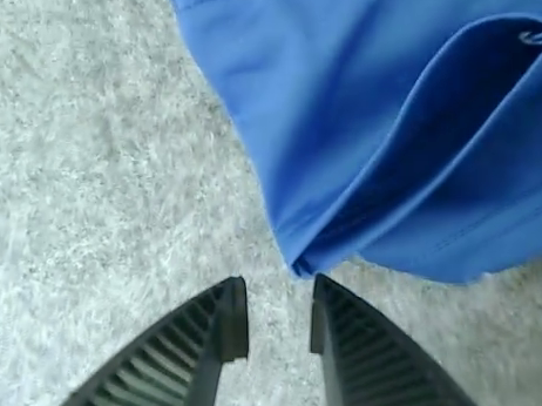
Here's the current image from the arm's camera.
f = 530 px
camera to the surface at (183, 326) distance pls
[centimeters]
It's roughly 11.1 cm from the lens.
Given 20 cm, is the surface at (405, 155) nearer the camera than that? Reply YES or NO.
YES
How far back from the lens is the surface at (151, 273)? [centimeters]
20.1 cm or so.
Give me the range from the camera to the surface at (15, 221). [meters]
It's roughly 0.207 m from the lens.
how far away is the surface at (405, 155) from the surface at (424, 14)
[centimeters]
Straight line: 4.8 cm.
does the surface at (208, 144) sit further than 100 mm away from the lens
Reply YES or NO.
YES
